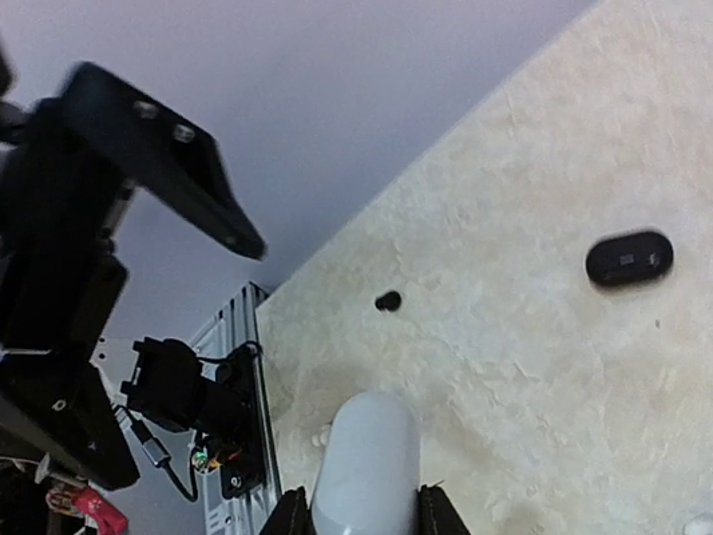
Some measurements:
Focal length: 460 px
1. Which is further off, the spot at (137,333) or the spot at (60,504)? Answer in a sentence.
As for the spot at (137,333) and the spot at (60,504), the farther away is the spot at (60,504).
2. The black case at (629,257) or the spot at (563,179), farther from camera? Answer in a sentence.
Checking the black case at (629,257) against the spot at (563,179), the farther from the camera turns out to be the spot at (563,179).
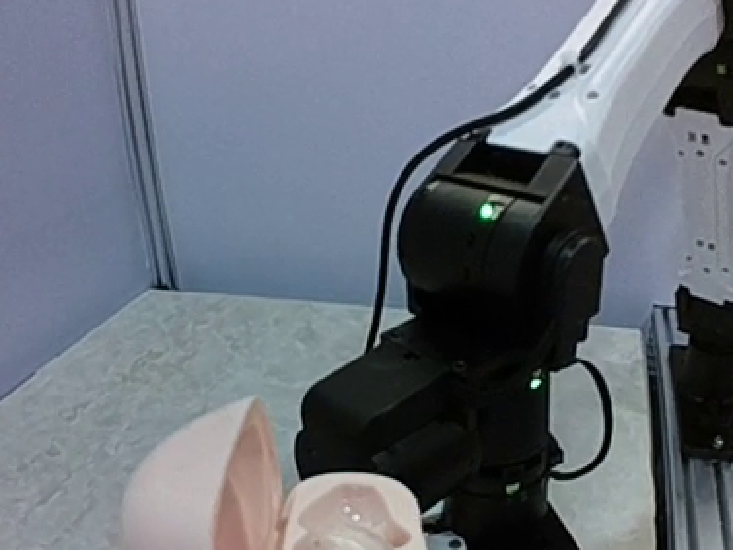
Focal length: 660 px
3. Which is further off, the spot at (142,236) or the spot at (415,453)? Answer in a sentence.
As for the spot at (142,236) and the spot at (415,453), the farther away is the spot at (142,236).
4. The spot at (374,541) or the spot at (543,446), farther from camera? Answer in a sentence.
Checking the spot at (374,541) against the spot at (543,446), the farther from the camera turns out to be the spot at (543,446).
